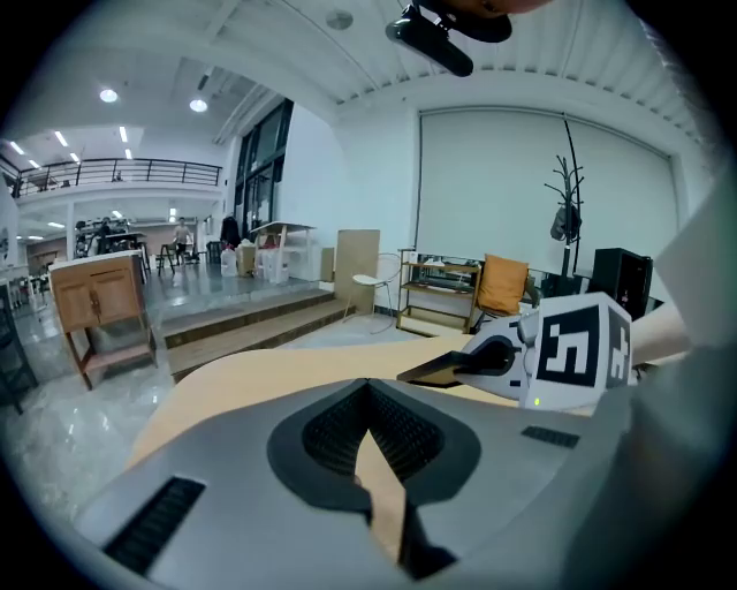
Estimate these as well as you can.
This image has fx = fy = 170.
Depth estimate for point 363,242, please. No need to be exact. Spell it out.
two hundred seven centimetres
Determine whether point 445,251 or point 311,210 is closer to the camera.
point 445,251
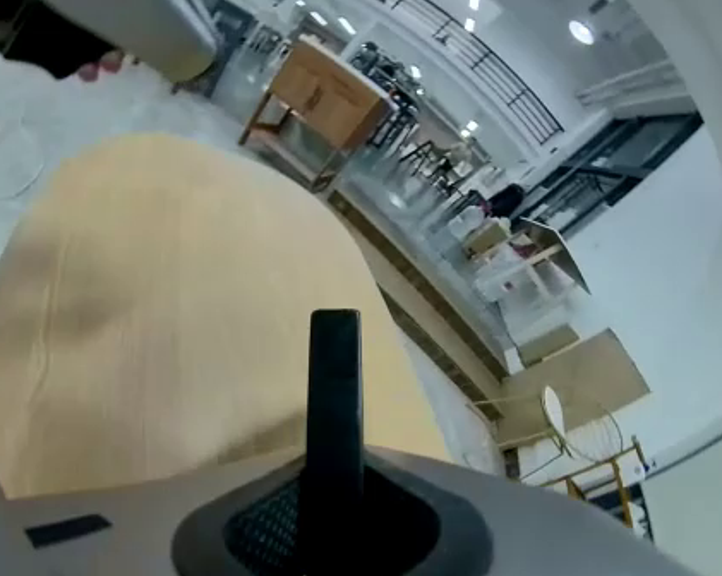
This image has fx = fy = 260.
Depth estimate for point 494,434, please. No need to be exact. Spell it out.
one hundred forty-eight centimetres
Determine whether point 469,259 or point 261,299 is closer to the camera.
point 261,299
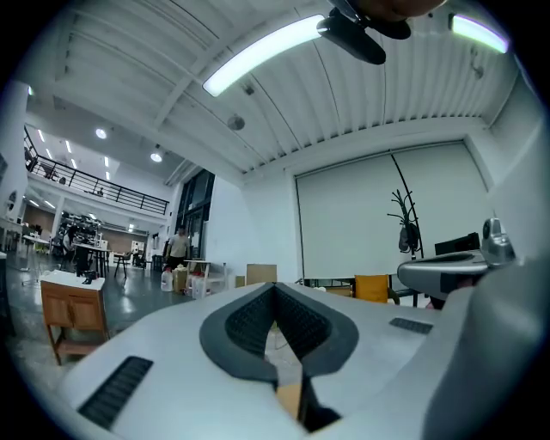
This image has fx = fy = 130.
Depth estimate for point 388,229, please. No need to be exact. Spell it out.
one hundred forty-nine centimetres
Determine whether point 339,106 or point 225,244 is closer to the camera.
point 339,106
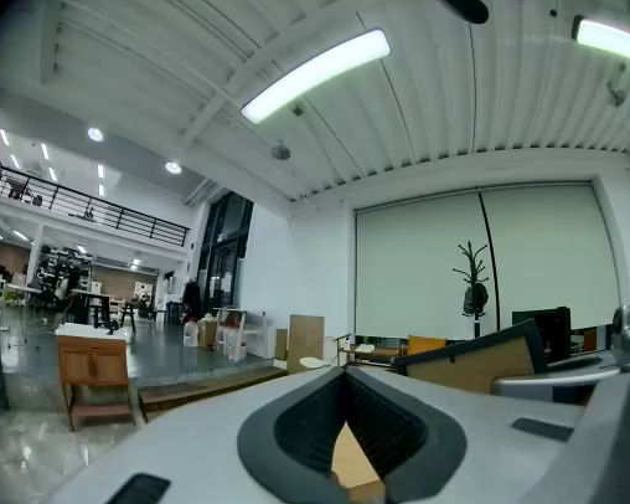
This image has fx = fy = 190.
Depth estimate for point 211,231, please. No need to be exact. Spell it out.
five hundred sixty-eight centimetres
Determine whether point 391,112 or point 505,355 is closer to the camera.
point 505,355
